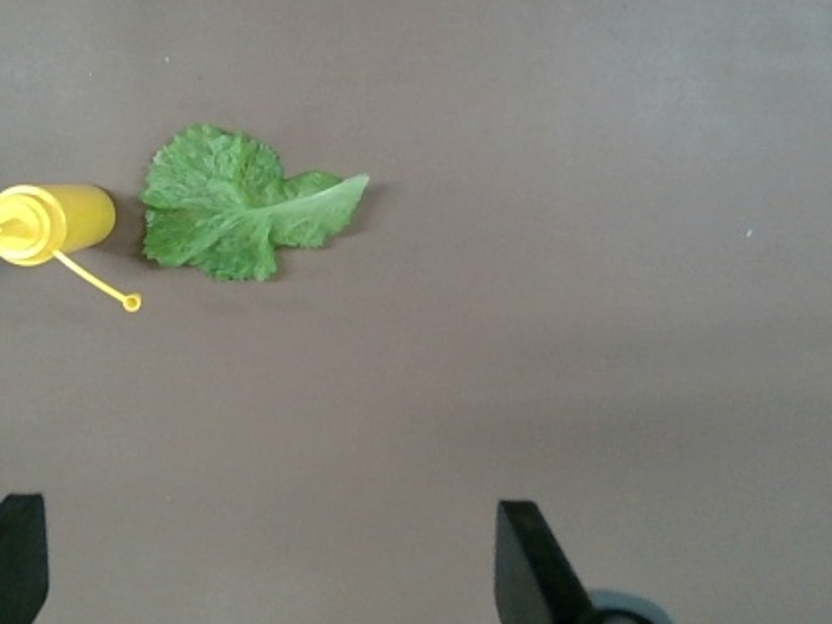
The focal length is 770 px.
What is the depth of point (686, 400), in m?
0.624
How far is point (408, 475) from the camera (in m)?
0.620
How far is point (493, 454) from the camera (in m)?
0.621
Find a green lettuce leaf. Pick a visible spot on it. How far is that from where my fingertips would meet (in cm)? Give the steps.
Where the fingertips would meet: pixel (278, 517), depth ≈ 16.4 cm
Green lettuce leaf: pixel (225, 205), depth ≈ 57.3 cm
Forward = object depth - fingertip depth = 57.3 - 16.4 = 40.9 cm
Right of the fingertips ≈ -6.6 cm
Down from the fingertips ≈ -8.4 cm
Total distance = √(forward² + right² + down²) = √(40.9² + (-6.6)² + (-8.4)²) = 42.3 cm
